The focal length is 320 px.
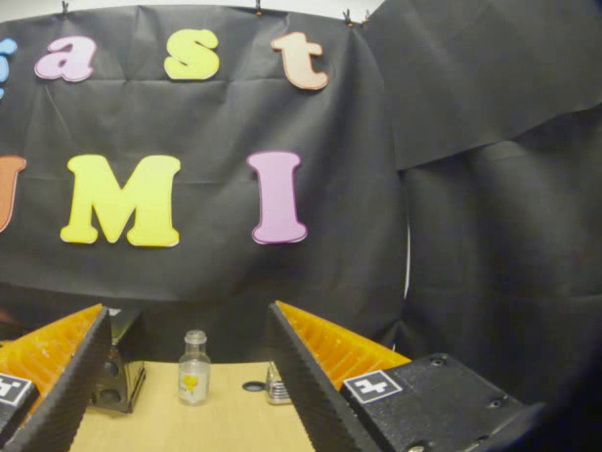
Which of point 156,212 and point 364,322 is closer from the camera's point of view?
point 156,212

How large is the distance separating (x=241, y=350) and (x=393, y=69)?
49.06 inches

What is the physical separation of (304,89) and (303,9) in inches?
22.98

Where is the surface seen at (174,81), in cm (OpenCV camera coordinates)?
(-39.9, -55.6, 90.0)

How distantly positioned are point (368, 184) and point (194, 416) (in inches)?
36.17

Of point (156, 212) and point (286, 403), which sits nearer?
point (286, 403)

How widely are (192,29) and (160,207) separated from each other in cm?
79.2

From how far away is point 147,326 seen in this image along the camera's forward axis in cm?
80.7

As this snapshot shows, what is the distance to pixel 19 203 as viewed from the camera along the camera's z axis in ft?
2.220

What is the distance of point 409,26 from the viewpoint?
936mm

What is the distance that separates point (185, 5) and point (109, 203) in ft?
3.186

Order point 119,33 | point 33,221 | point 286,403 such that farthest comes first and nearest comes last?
point 119,33, point 33,221, point 286,403

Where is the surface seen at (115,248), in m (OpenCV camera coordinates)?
(-0.526, 0.086, 0.799)

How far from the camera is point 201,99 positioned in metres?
0.931

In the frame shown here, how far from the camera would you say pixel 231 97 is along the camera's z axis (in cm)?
96.8

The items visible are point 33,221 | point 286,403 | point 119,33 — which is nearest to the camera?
point 286,403

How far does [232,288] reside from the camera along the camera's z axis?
0.904 m

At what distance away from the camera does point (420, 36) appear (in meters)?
0.902

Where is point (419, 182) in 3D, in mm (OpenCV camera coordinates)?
(418, -146, 1023)

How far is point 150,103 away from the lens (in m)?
0.865

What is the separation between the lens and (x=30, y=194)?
0.694m

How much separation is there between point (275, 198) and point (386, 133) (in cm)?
53.1
